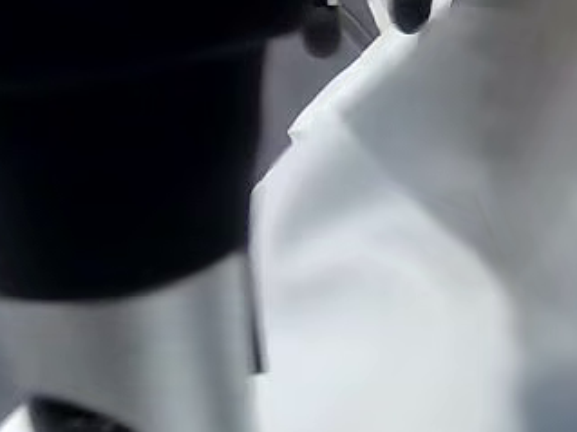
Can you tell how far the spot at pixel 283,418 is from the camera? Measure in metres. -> 0.13
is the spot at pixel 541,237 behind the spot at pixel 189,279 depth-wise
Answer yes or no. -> yes
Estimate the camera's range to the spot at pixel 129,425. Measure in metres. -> 0.07
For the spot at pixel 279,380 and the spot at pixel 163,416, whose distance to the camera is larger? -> spot at pixel 279,380
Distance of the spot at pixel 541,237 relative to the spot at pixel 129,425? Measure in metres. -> 0.10
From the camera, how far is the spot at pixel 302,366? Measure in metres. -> 0.13
